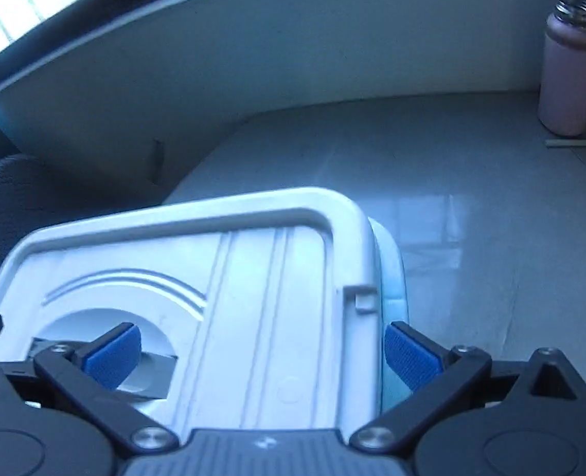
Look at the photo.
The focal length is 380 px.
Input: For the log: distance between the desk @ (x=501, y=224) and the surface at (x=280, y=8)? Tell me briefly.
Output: ~41.6 cm
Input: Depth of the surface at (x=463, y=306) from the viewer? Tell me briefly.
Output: 34.1 cm.
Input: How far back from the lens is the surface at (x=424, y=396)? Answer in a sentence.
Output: Its depth is about 6.9 cm.
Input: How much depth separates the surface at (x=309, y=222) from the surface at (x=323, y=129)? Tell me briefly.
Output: Close to 36.0 cm.
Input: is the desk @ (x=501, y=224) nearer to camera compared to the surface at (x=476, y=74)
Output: yes
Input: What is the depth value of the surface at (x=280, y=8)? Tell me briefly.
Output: Roughly 48.8 cm.
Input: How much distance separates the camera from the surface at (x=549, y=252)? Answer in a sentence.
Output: The surface at (x=549, y=252) sits about 34.4 cm away.
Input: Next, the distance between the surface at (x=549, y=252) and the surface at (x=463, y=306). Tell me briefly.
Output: Roughly 12.1 cm.
